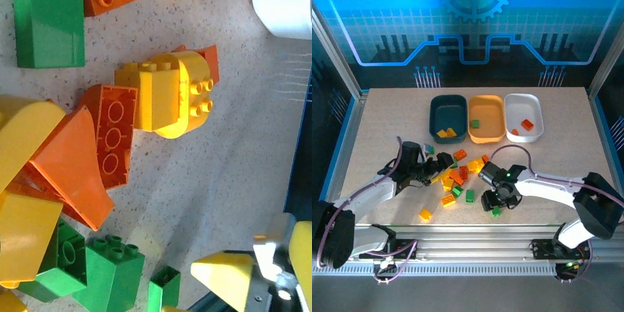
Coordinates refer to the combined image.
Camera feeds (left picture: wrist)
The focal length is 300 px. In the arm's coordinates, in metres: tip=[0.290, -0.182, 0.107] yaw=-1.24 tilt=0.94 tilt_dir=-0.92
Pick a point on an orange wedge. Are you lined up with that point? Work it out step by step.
Orange wedge: pixel (73, 172)
Spot straight below the gripper: (22, 181)
Offset right in the image ≈ 0.024 m
Offset up in the image ≈ -0.002 m
Image right, in the arm's axes = (cos(yaw), sin(yaw)) = (cos(-1.24), sin(-1.24)) = (0.325, -0.946)
Image up, in the arm's axes = (-sin(yaw), cos(yaw)) = (0.946, 0.325)
Move = offset right × image right + offset up × image up = 0.024 × (0.325, -0.946) + (-0.002) × (0.946, 0.325) = (0.006, -0.023) m
Target = tip + move = (0.290, -0.182) + (0.006, -0.023) = (0.296, -0.205) m
Length of the move = √(0.006² + (-0.023)²) = 0.024 m
Lined up (within 0.02 m)? 0.024 ≥ 0.02, so no
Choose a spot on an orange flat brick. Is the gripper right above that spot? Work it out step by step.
Orange flat brick: pixel (112, 137)
Spot straight below the gripper: (22, 181)
Offset right in the image ≈ 0.065 m
Offset up in the image ≈ 0.006 m
Image right, in the arm's axes = (cos(yaw), sin(yaw)) = (cos(-1.24), sin(-1.24)) = (0.325, -0.946)
Image up, in the arm's axes = (-sin(yaw), cos(yaw)) = (0.946, 0.325)
Move = offset right × image right + offset up × image up = 0.065 × (0.325, -0.946) + 0.006 × (0.946, 0.325) = (0.027, -0.060) m
Target = tip + move = (0.290, -0.182) + (0.027, -0.060) = (0.317, -0.242) m
Length of the move = √(0.027² + (-0.060)²) = 0.066 m
Lined up (within 0.02 m)? 0.066 ≥ 0.02, so no
